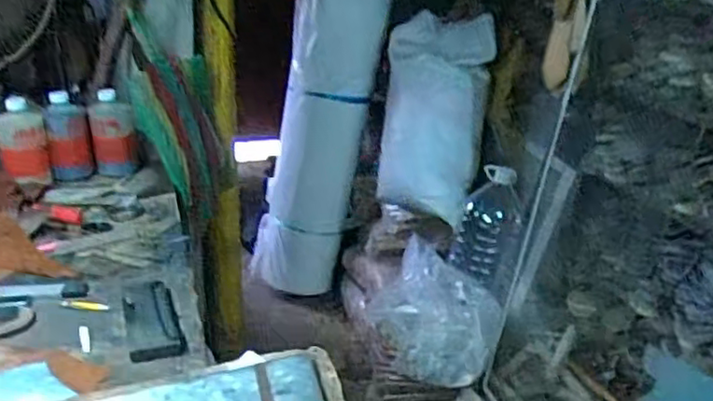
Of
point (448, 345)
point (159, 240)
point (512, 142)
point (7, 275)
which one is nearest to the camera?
point (7, 275)

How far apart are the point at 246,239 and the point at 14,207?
1.496m

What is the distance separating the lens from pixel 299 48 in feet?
7.039

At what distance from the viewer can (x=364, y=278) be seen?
7.341 feet

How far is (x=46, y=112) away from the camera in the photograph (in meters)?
1.122

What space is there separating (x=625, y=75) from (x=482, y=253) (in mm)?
610

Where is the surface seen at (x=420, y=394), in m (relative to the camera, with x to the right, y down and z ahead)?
(0.183, 0.555, 1.899)

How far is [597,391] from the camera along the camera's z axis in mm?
1773

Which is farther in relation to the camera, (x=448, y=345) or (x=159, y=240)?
(x=448, y=345)

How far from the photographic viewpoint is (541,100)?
6.389 feet

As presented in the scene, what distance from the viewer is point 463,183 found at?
2013 mm

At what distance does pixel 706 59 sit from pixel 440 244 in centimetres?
84.6

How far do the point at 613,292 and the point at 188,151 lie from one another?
119.0 cm

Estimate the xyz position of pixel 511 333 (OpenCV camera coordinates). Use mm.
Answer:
(458, 392, 1951)

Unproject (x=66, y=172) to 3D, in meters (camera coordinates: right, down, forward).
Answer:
(-0.506, -0.048, 1.156)

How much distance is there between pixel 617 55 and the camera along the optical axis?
158.4 cm

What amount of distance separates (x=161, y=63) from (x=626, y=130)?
1.098 m

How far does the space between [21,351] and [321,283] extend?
1.735 m

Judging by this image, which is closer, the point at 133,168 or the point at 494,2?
the point at 133,168

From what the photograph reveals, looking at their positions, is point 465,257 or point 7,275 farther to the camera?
point 465,257

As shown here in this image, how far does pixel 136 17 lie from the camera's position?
3.973 ft

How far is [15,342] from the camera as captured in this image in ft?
2.347

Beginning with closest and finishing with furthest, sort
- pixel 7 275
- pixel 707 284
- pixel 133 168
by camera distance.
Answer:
pixel 7 275
pixel 133 168
pixel 707 284
